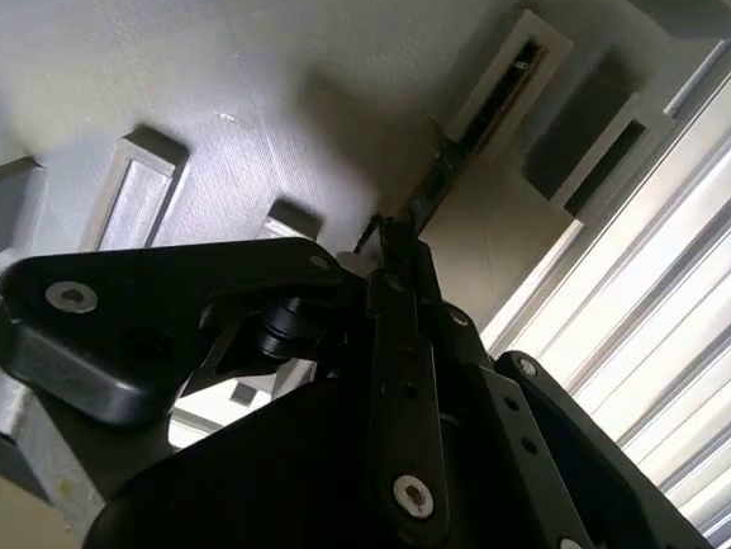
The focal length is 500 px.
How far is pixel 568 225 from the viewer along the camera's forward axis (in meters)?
0.168

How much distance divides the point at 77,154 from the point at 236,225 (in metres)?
0.052

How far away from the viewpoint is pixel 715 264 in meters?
0.182

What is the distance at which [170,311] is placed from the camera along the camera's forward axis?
79mm

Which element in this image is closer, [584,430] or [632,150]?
[584,430]

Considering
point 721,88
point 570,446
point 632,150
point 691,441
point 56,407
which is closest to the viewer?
point 56,407

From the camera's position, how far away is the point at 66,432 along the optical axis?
0.209 feet

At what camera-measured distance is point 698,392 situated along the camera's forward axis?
210 millimetres

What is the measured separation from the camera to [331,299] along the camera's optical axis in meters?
0.106

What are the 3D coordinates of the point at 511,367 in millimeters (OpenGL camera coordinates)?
(32, -20, -109)

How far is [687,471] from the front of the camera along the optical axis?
232 mm

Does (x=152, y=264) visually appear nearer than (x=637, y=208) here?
Yes

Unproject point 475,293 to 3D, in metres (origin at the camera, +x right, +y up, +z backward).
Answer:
(0.039, -0.007, -0.178)

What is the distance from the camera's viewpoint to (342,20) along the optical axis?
0.460 ft

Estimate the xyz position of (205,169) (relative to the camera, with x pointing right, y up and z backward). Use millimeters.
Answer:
(-50, 33, -159)

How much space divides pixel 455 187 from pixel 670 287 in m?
0.098

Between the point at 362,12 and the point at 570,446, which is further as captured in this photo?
the point at 362,12

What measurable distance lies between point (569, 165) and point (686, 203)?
0.063 meters

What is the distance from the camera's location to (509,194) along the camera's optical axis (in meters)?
0.162

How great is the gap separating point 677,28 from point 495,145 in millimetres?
58

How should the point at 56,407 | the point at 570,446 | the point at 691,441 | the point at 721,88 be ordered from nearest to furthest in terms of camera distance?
1. the point at 56,407
2. the point at 570,446
3. the point at 721,88
4. the point at 691,441

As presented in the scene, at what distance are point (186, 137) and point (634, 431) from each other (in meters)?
0.219
